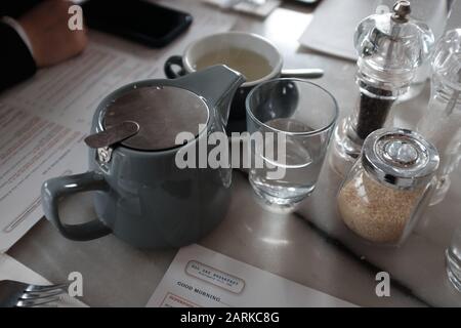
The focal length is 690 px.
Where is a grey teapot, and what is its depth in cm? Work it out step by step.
Position in the image: (151, 162)
Endpoints: (85, 240), (224, 68)
Span in pixels = √((224 − 85)² + (240 − 68)²) = 221 px
True span ≈ 15.8 cm
Depth = focal length × true span / span in pixels = 690 × 15.8 / 221 = 49.3 cm
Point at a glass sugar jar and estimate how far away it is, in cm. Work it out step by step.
Position in the image: (388, 186)
Endpoints: (364, 238), (414, 132)
Span in pixels = √((414 − 364)² + (238 − 132)²) = 117 px
True span ≈ 8.5 cm
Depth = focal length × true span / span in pixels = 690 × 8.5 / 117 = 50.1 cm
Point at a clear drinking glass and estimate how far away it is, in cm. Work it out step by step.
Position in the image: (288, 137)
Endpoints: (281, 205), (296, 79)
Span in pixels = √((296 − 281)² + (205 − 79)²) = 127 px
True span ≈ 10.3 cm
Depth = focal length × true span / span in pixels = 690 × 10.3 / 127 = 56.0 cm
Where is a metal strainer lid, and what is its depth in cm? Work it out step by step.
Position in the image: (157, 116)
Endpoints: (102, 118), (207, 113)
Span in pixels = √((207 − 102)² + (118 − 113)²) = 105 px
True span ≈ 7.5 cm
Depth = focal length × true span / span in pixels = 690 × 7.5 / 105 = 49.3 cm
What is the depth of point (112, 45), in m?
0.735
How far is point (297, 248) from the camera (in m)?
0.526
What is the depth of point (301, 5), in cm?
81.1
